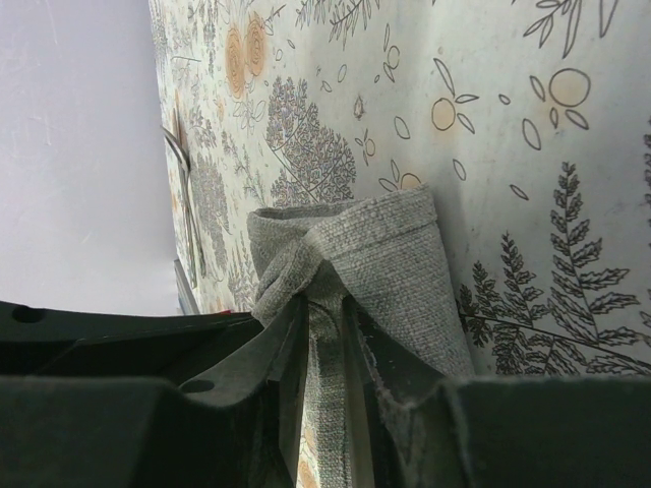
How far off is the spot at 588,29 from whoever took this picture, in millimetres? 74 millimetres.
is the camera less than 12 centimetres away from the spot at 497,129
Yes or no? Yes.
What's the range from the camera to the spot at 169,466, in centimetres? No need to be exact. 4 centimetres.
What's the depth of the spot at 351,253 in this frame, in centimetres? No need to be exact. 12 centimetres.
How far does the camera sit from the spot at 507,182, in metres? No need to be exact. 0.09 metres.
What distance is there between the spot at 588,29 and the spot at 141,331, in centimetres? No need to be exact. 14 centimetres.
